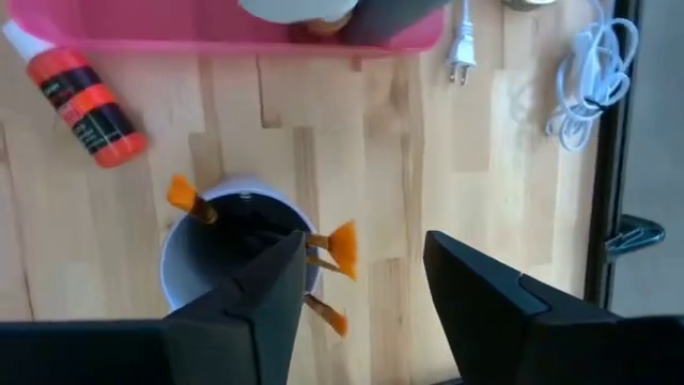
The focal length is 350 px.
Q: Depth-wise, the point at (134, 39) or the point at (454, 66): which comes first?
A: Should be the point at (134, 39).
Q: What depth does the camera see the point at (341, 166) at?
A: I'd estimate 307 mm.
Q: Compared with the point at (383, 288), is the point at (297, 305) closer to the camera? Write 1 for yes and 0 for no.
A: 1
